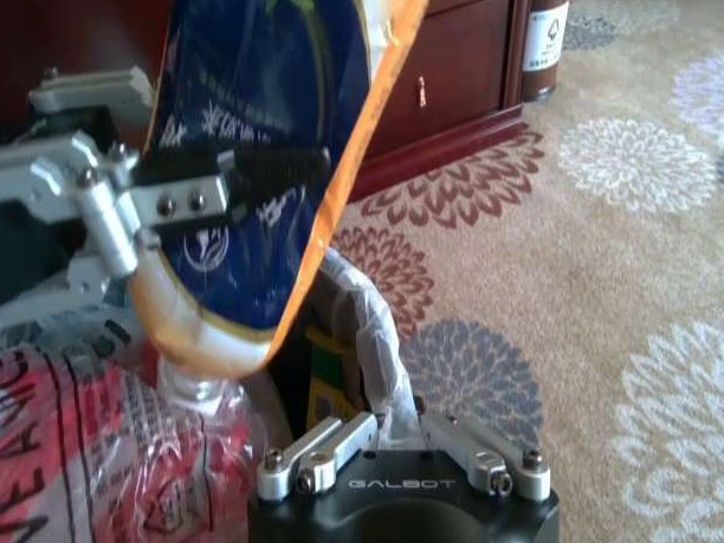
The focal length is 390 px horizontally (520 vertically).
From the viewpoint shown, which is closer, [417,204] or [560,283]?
[560,283]

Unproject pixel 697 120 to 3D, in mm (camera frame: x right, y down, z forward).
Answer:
(877, -297, 987)

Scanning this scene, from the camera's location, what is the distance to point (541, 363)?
24.65 inches

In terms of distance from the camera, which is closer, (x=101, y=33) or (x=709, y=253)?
(x=101, y=33)

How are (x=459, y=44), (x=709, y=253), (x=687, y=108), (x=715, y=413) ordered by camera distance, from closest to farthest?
(x=715, y=413) < (x=709, y=253) < (x=459, y=44) < (x=687, y=108)

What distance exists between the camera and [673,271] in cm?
70.6

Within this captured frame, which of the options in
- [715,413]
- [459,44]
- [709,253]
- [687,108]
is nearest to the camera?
[715,413]

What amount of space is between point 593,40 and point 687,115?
465 millimetres

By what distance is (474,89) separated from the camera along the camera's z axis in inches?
37.98

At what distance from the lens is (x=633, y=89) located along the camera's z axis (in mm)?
1121

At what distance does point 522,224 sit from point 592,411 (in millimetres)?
354

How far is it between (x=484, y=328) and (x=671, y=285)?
13.85 inches

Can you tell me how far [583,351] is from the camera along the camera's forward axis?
0.63m

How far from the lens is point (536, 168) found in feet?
3.11

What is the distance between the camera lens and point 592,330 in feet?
2.14

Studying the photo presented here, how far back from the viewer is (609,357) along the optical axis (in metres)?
0.62

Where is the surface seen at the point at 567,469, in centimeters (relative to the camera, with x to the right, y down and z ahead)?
(28.6, 20.7, 52.3)

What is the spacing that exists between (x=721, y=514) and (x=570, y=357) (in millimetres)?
225

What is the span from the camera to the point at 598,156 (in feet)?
3.11

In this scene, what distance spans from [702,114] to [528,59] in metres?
0.46

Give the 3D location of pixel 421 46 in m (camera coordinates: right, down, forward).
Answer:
(0.132, -0.371, 0.851)

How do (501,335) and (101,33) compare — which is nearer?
(101,33)

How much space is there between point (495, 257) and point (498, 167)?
0.27m
